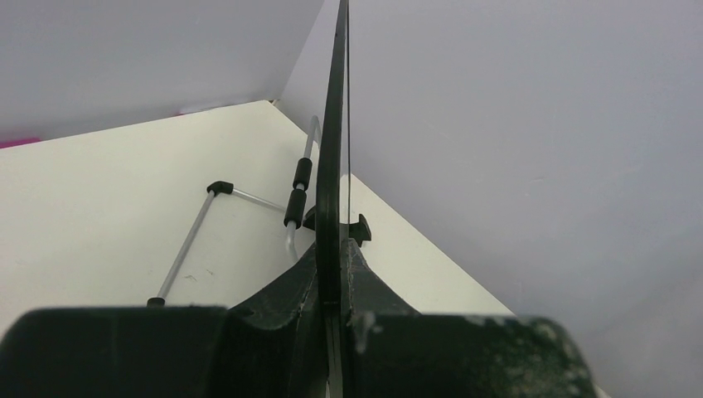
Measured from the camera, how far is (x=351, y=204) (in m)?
0.437

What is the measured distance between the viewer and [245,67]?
43.6 centimetres

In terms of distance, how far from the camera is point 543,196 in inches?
16.64

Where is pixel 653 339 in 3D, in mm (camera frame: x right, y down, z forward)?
(362, 162, 422)

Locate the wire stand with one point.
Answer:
[292, 199]

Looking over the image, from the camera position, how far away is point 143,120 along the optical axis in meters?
0.368

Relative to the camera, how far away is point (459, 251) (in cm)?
49.4

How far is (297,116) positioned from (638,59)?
0.410 metres

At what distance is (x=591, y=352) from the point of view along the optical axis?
0.462 meters

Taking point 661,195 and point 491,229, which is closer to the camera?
point 661,195

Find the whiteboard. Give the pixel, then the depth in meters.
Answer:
(257,149), 0.417 meters

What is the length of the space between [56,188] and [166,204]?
7.4 centimetres

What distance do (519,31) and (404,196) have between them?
0.778 ft

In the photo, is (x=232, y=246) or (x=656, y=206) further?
(x=656, y=206)

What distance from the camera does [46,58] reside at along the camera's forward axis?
25.2cm

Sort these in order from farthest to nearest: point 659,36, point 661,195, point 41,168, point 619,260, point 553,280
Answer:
point 553,280
point 619,260
point 661,195
point 659,36
point 41,168

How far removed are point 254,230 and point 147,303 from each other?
0.112 meters

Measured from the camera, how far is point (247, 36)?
0.399 meters

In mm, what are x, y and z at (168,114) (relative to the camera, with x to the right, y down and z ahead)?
(-198, -98, 390)
